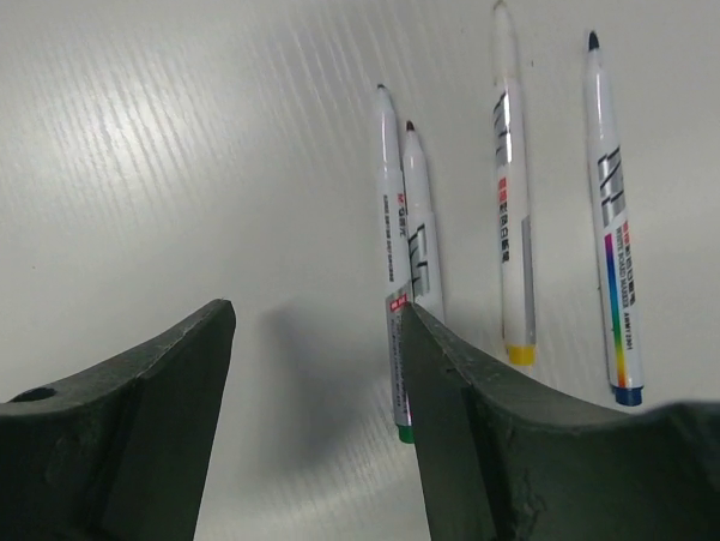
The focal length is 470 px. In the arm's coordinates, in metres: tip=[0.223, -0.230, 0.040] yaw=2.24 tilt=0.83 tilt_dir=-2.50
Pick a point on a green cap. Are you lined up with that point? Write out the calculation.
Green cap: at (401, 432)
Going straight down, the gripper lands at: (338, 304)
Gap right in the picture ≈ 0.023 m
Gap up in the picture ≈ -0.048 m
Picture right, in the arm's axes = (cos(yaw), sin(yaw)) = (cos(2.24), sin(2.24)) = (-0.620, 0.784)
Picture up, in the arm's axes = (-sin(yaw), cos(yaw)) = (-0.784, -0.620)
Move = gap right × picture right + gap up × picture up = 0.023 × (-0.620, 0.784) + (-0.048) × (-0.784, -0.620) = (0.023, 0.048) m
Goal = tip + move = (0.223, -0.230) + (0.023, 0.048) = (0.246, -0.182) m
Length of the move = √(0.023² + 0.048²) = 0.053 m
Lined up (within 0.02 m)? 0.053 ≥ 0.02, so no
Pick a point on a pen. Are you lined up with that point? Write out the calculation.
Pen: at (606, 180)
Going straight down, the gripper lands at: (338, 304)
Gap right in the picture ≈ 0.094 m
Gap up in the picture ≈ 0.045 m
Picture right, in the arm's axes = (cos(yaw), sin(yaw)) = (cos(2.24), sin(2.24)) = (-0.620, 0.784)
Picture up, in the arm's axes = (-sin(yaw), cos(yaw)) = (-0.784, -0.620)
Move = gap right × picture right + gap up × picture up = 0.094 × (-0.620, 0.784) + 0.045 × (-0.784, -0.620) = (-0.094, 0.046) m
Goal = tip + move = (0.223, -0.230) + (-0.094, 0.046) = (0.129, -0.184) m
Length of the move = √((-0.094)² + 0.046²) = 0.105 m
Lined up (within 0.02 m)? 0.105 ≥ 0.02, so no
